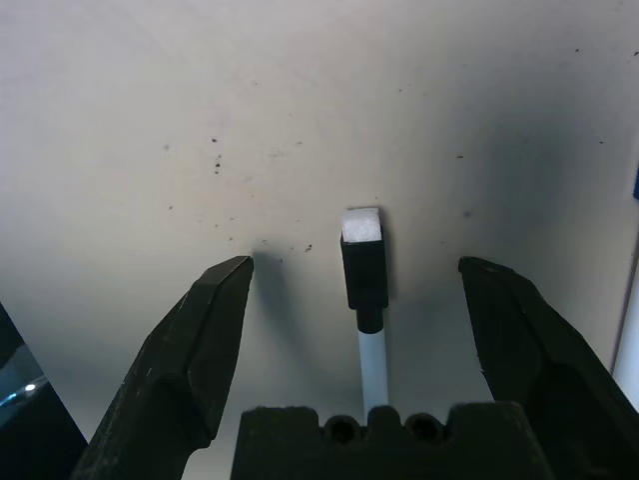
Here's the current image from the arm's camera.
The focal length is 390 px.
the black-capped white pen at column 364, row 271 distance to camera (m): 0.117
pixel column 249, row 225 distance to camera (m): 0.120
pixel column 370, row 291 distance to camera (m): 0.120
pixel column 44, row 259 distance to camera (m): 0.133
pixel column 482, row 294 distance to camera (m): 0.106
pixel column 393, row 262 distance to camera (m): 0.121
